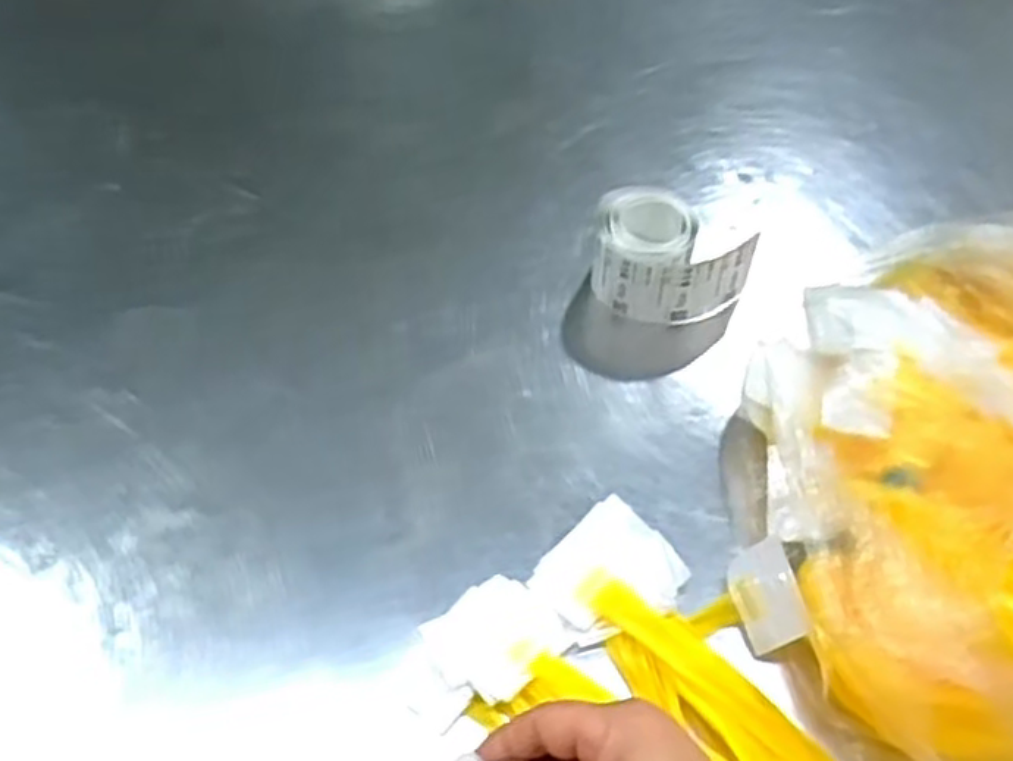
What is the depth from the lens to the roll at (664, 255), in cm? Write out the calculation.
Opposite edges: (593, 252), (755, 252)
Physical span parallel to the image plane ≈ 11.2 cm
Apparent span = 755 - 593 = 162 px
Focal length ≈ 970 px
Distance from the camera = focal length × physical span / apparent span = 970 × 11.2 / 162 = 67.1 cm
